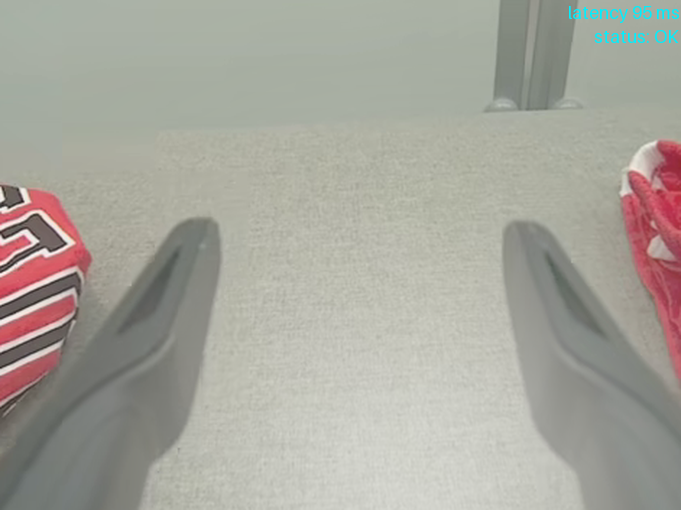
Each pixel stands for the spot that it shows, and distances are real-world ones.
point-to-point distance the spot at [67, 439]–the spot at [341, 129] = 39.7 centimetres
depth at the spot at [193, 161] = 41.3 centimetres
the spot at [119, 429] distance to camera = 7.3 centimetres
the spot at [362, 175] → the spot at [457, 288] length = 10.7 centimetres
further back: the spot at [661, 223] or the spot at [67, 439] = The spot at [661, 223]
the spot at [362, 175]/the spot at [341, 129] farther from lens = The spot at [341, 129]
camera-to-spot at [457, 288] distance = 30.0 centimetres
